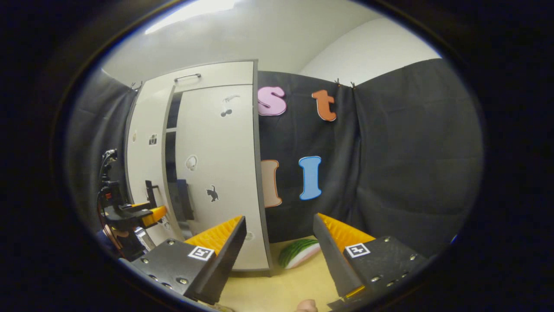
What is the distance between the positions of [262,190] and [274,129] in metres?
0.496

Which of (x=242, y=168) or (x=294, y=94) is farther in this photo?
(x=294, y=94)

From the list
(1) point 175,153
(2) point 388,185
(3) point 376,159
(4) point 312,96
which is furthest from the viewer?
(4) point 312,96

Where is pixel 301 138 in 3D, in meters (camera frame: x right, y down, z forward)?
(0.138, -0.138, 0.827)

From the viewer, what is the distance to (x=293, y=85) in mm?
855

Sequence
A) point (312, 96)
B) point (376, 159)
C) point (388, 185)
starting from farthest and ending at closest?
point (312, 96)
point (376, 159)
point (388, 185)

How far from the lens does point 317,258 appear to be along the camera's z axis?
620mm

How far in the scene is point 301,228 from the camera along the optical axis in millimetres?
824

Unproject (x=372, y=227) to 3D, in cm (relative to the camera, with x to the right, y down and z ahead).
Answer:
(64.4, 53.1, 67.3)

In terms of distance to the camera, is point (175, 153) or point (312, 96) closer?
point (175, 153)

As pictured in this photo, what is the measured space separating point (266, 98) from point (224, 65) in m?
0.406

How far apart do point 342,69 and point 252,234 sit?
173.6cm

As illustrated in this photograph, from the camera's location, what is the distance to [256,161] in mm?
409

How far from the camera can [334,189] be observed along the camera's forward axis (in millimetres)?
845

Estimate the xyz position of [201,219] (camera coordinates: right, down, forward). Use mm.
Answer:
(-253, 223, 363)

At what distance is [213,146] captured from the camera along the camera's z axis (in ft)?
1.256

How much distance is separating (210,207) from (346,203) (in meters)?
0.887

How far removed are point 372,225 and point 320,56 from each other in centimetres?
229.2

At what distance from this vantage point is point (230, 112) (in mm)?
398

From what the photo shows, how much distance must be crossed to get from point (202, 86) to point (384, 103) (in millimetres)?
1038

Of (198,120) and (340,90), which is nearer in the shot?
(198,120)

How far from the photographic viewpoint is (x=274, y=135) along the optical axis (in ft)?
2.621

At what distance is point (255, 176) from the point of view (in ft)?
1.331
